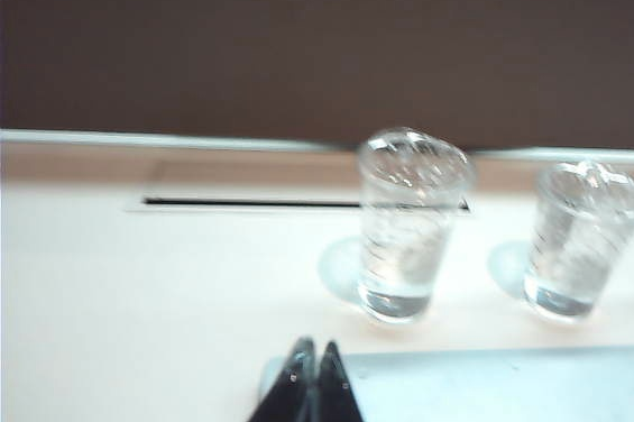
Ignoring sideways offset, the coffee cup @ column 410, row 220 is ahead of the fingertips along the approach axis by 9.8 in.
Laterally, the coffee cup @ column 410, row 220 lies away from the gripper tips by 1.5 in right.
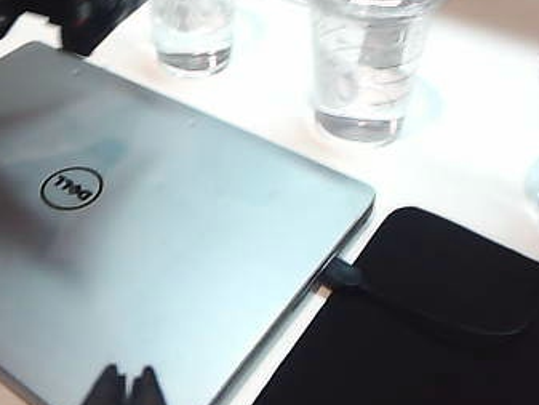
Ignoring sideways offset, the laptop @ column 114, row 247 is ahead of the fingertips along the approach axis by 10.3 in.
Laterally, the laptop @ column 114, row 247 lies away from the gripper tips by 1.9 in left.
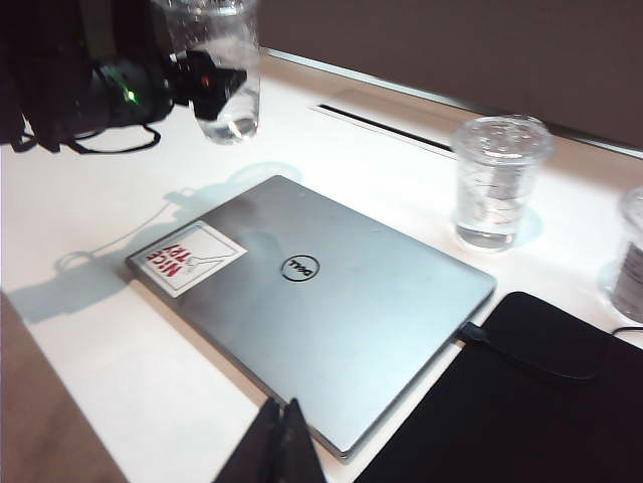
Ignoring sideways offset, the cup @ column 244, row 104 is ahead of the fingertips along the approach axis by 16.6 in.
Laterally, the cup @ column 244, row 104 lies away from the gripper tips by 3.4 in left.
